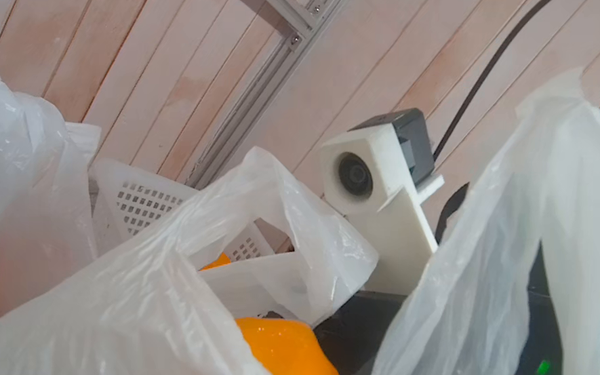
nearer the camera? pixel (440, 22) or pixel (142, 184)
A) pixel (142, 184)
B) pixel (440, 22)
A)
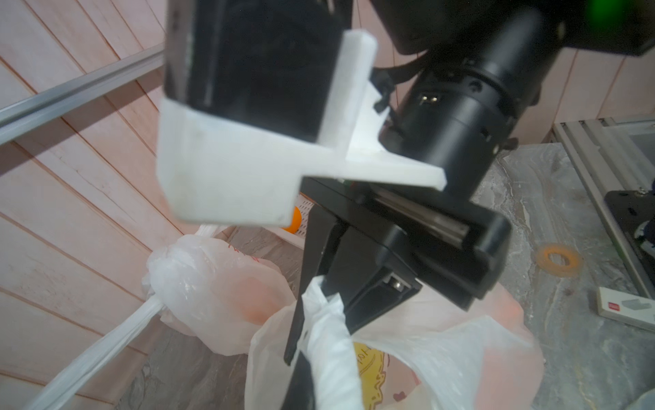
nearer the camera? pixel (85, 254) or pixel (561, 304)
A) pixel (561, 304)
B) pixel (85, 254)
A)
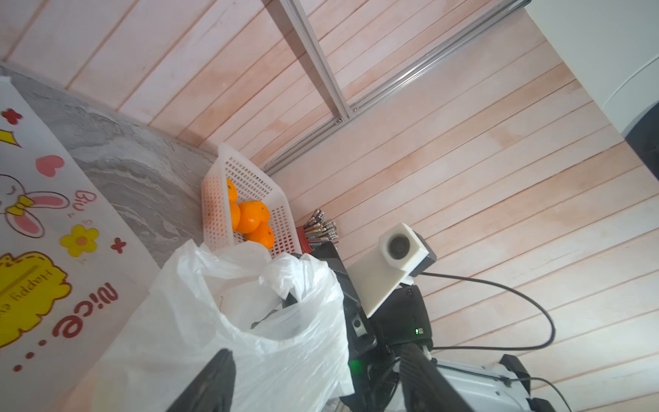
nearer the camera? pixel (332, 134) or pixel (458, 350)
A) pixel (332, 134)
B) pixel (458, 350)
B)
